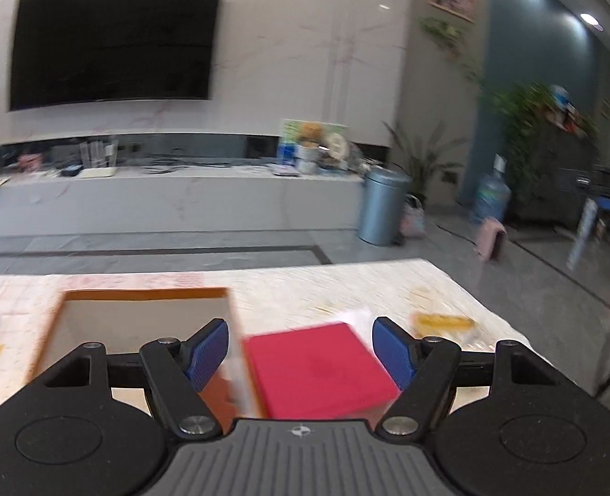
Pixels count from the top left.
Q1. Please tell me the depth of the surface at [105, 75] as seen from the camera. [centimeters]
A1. 133.9

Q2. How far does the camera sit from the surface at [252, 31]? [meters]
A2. 1.553

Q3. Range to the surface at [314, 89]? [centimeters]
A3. 179.7

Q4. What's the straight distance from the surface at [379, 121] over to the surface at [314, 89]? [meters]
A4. 0.465

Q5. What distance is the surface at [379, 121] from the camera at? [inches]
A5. 78.6

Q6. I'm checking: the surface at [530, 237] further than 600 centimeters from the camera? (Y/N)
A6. N

